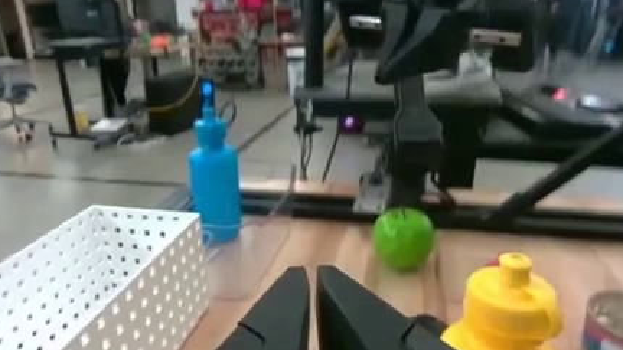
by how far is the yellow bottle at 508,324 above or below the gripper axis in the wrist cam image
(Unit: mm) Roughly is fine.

down 92

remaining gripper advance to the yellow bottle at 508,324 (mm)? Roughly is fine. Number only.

115

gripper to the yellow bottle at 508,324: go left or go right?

right

